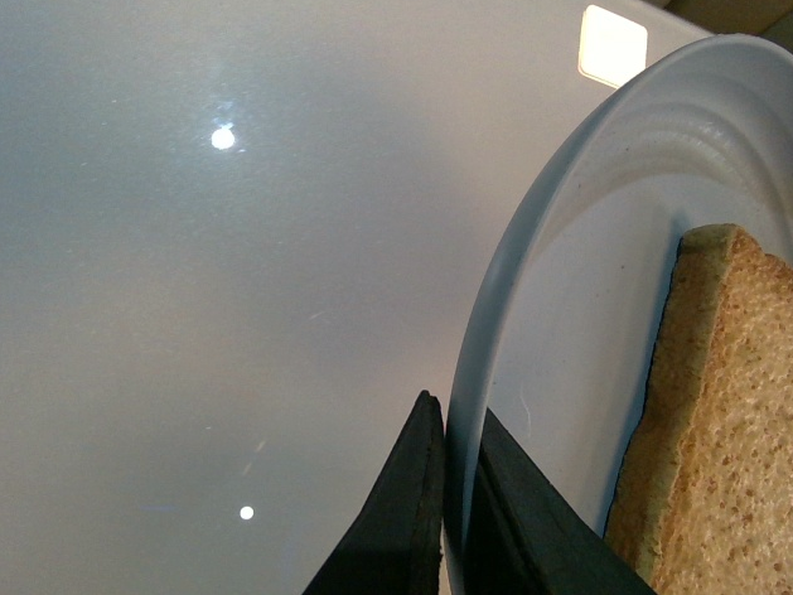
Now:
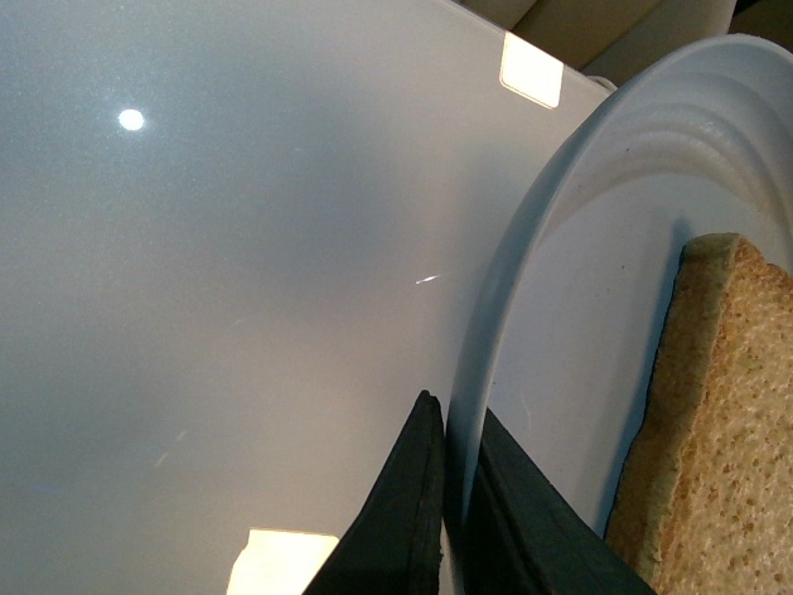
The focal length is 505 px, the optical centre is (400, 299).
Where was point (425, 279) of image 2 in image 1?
hidden
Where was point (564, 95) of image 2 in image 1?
hidden
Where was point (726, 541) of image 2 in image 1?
moved
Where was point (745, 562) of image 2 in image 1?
moved
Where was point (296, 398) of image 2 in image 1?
hidden
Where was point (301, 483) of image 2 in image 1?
hidden
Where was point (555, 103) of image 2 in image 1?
hidden
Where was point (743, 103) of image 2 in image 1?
moved
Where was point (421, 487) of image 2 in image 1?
on the gripper
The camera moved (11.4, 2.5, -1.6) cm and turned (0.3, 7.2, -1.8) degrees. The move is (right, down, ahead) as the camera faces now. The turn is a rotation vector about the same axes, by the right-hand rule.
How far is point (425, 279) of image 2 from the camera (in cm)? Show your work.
Match in image 1: hidden, so can't triangulate
Depth by eye ≈ 48.1 cm
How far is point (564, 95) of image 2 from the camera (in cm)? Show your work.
Match in image 1: hidden, so can't triangulate
Depth by eye ≈ 60.4 cm
